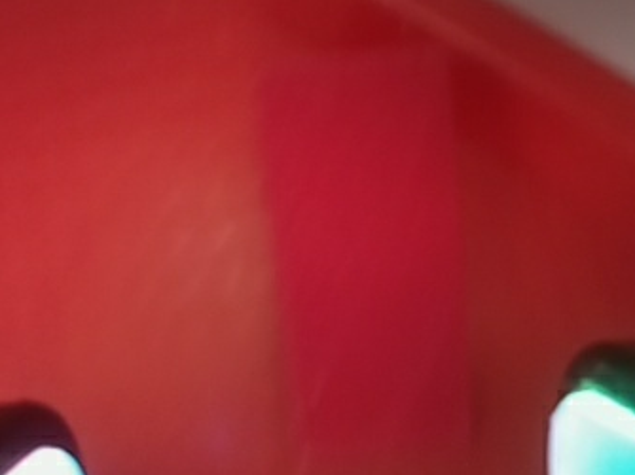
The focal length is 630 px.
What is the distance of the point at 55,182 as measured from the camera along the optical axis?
0.129m

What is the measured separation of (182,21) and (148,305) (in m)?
0.061

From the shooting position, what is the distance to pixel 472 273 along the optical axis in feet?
0.405

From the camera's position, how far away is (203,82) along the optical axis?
5.15 inches

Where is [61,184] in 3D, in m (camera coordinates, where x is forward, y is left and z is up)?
(0.129, 0.053, 0.011)

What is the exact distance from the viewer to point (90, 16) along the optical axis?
133mm

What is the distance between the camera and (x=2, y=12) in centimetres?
13.4

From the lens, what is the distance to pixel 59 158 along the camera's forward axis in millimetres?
130

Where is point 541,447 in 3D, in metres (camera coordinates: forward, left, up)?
(0.120, -0.043, -0.041)

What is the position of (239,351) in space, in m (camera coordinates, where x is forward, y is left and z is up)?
(0.125, 0.015, -0.023)

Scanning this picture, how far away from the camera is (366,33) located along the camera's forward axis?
12.6 centimetres

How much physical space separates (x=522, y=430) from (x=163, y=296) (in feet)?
0.247

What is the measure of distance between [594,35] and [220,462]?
11.4cm

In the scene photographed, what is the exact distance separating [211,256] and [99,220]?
0.080ft

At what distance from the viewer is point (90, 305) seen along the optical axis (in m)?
0.126

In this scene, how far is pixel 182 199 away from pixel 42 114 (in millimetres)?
36

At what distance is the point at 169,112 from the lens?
130 mm

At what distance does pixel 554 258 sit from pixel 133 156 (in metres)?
0.088
